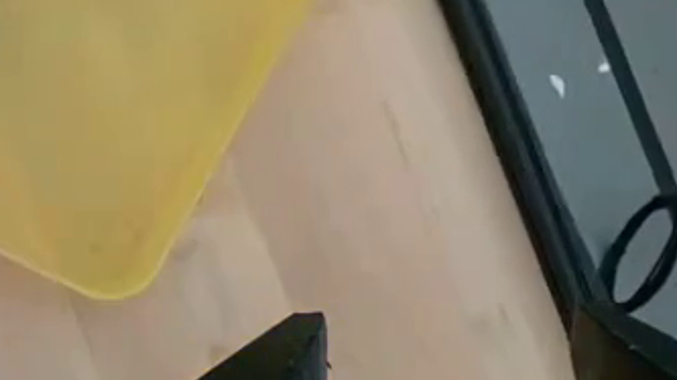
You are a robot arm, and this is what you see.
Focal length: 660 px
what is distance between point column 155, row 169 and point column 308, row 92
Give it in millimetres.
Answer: Approx. 93 millimetres
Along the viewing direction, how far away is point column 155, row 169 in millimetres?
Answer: Approx. 325 millimetres
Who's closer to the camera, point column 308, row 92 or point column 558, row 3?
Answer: Point column 308, row 92
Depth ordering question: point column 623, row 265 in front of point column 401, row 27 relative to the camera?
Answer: No
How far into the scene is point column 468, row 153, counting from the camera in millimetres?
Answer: Approx. 394 millimetres
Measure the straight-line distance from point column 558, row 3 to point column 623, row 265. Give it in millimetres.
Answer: Approx. 661 millimetres
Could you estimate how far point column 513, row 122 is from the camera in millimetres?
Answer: Approx. 392 millimetres
